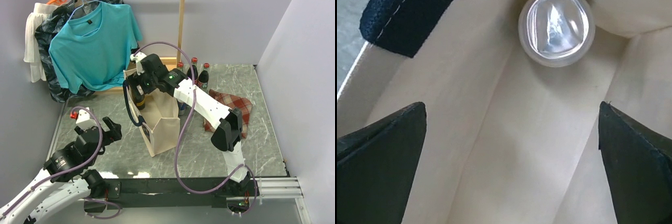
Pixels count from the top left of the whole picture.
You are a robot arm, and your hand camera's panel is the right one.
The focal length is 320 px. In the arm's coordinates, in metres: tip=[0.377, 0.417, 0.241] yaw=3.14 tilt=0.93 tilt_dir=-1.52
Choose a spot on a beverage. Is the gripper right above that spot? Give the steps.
Beverage: at (556, 27)
Where the gripper would land: (534, 97)
Gap right in the picture ≈ 0.024 m
Gap up in the picture ≈ 0.052 m
Picture right, in the arm's axes = (cos(yaw), sin(yaw)) = (cos(3.14), sin(3.14)) = (-1.000, 0.002)
Picture up, in the arm's axes = (-sin(yaw), cos(yaw)) = (-0.002, -1.000)
Move = gap right × picture right + gap up × picture up = 0.024 × (-1.000, 0.002) + 0.052 × (-0.002, -1.000) = (-0.024, -0.052) m
Goal = tip + move = (0.377, 0.417) + (-0.024, -0.052) = (0.353, 0.365) m
Length of the move = √((-0.024)² + (-0.052)²) = 0.057 m
Lined up (within 0.02 m)? 0.057 ≥ 0.02, so no
